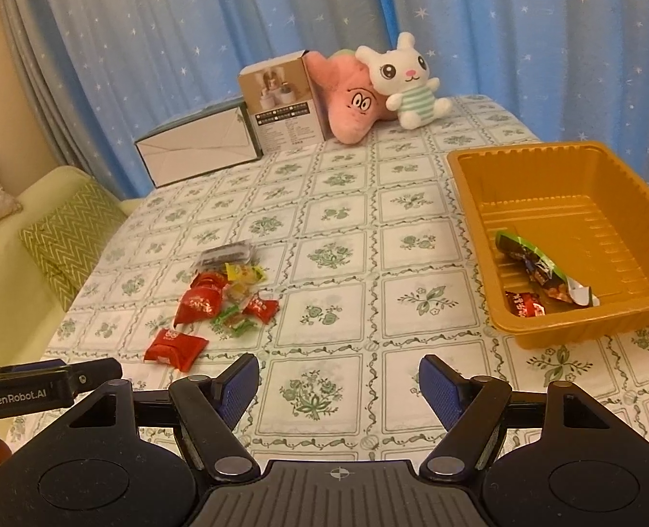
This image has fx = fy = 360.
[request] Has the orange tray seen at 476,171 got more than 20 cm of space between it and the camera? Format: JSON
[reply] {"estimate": true}
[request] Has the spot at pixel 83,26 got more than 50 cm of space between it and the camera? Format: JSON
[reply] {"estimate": true}
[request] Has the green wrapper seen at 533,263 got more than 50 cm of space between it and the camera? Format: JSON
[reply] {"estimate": false}
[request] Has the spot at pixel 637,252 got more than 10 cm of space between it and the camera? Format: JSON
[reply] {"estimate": true}
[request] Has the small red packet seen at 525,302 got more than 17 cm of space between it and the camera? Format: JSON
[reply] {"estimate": true}
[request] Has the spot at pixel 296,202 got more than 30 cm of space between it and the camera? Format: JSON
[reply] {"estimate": true}
